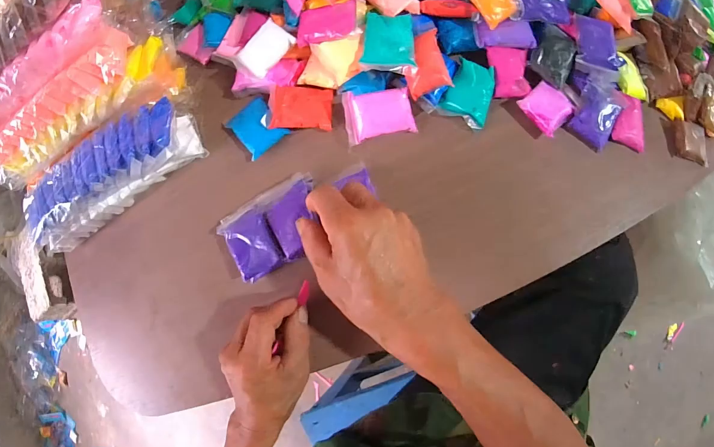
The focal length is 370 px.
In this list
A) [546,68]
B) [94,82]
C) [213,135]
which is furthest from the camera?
[213,135]

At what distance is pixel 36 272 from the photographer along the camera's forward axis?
0.974m

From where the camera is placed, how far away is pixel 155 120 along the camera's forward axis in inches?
13.16

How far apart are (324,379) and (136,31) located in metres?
0.963

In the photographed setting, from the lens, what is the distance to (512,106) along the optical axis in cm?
34.8

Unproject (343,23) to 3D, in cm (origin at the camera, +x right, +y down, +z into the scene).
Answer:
(-0.9, -19.9, 32.7)

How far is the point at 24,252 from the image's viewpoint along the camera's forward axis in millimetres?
1026

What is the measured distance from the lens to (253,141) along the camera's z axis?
0.374 meters

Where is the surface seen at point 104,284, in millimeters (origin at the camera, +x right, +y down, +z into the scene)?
(-339, 79, 406)

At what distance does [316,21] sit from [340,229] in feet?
0.742

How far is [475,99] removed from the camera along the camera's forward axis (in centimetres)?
34.0

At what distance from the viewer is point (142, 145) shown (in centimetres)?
33.4

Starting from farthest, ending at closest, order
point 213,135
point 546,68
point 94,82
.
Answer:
1. point 213,135
2. point 546,68
3. point 94,82

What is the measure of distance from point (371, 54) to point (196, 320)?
1.100ft

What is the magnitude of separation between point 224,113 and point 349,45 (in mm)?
173

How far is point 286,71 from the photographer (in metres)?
0.378

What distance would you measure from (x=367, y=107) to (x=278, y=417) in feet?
1.024

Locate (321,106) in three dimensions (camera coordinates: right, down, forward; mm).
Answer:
(-36, -124, 374)

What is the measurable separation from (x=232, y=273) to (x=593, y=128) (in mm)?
418

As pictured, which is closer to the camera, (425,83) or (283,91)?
(425,83)

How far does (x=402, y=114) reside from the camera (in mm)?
351
